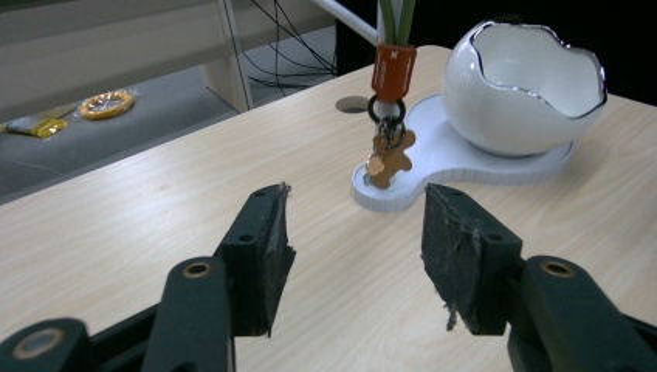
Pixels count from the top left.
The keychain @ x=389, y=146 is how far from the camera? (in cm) 25.8 centimeters
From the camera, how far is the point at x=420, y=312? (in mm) 224 millimeters
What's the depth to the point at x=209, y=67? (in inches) 78.6 inches
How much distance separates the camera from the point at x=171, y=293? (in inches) 2.4 inches
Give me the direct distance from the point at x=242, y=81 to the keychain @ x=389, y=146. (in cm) 166.4 centimeters
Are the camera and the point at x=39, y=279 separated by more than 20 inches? no
